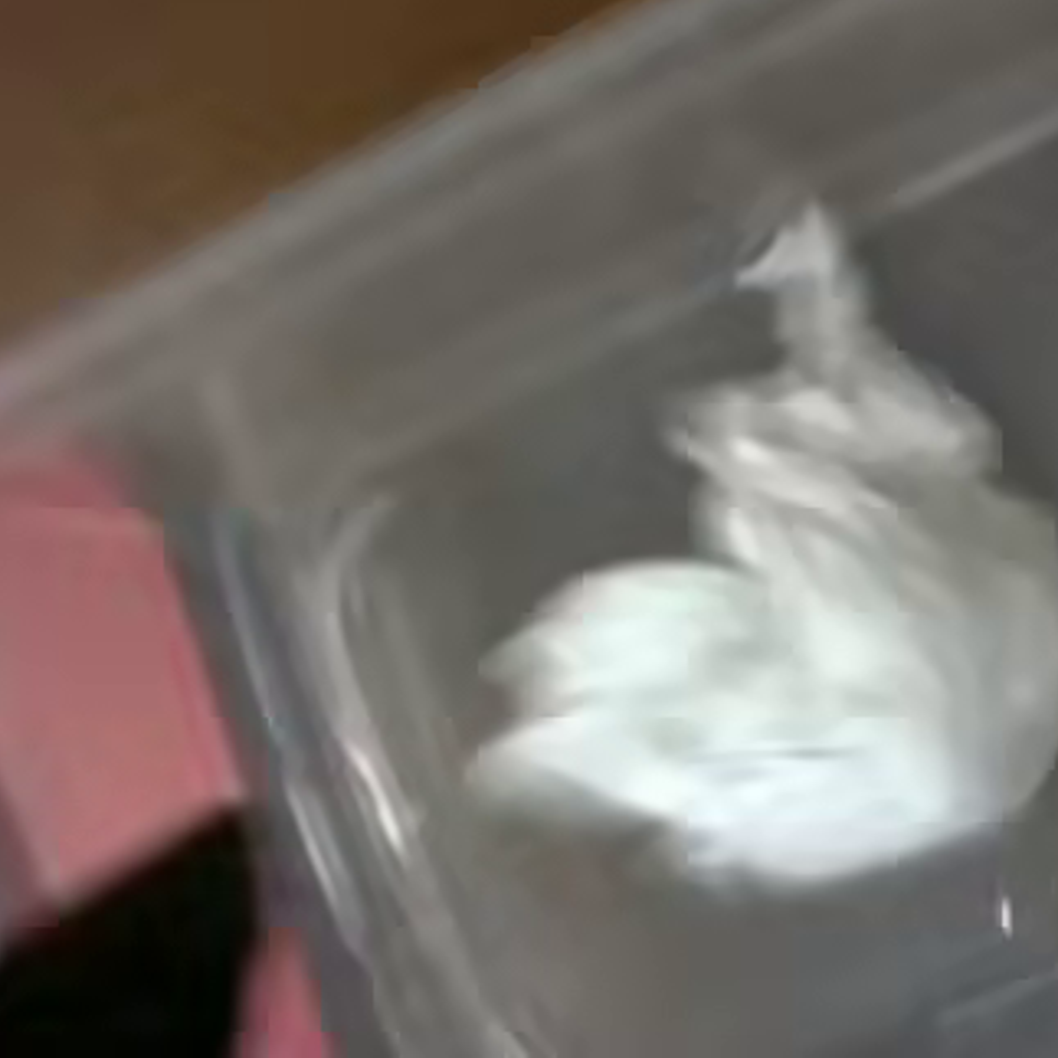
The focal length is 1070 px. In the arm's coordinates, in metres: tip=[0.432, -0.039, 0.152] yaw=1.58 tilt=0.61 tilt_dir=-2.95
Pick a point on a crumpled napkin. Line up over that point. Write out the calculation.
Crumpled napkin: at (784, 650)
Where the gripper would land: (755, 738)
Offset right in the image ≈ 0.006 m
Offset up in the image ≈ 0.017 m
Image right, in the arm's axes = (cos(yaw), sin(yaw)) = (cos(1.58), sin(1.58)) = (-0.009, 1.000)
Image up, in the arm's axes = (-sin(yaw), cos(yaw)) = (-1.000, -0.009)
Move = offset right × image right + offset up × image up = 0.006 × (-0.009, 1.000) + 0.017 × (-1.000, -0.009) = (-0.017, 0.006) m
New position = tip + move = (0.432, -0.039) + (-0.017, 0.006) = (0.415, -0.033) m
Distance to move = √((-0.017)² + 0.006²) = 0.018 m
Lined up before the move (within 0.02 m)? 0.018 < 0.02, so yes
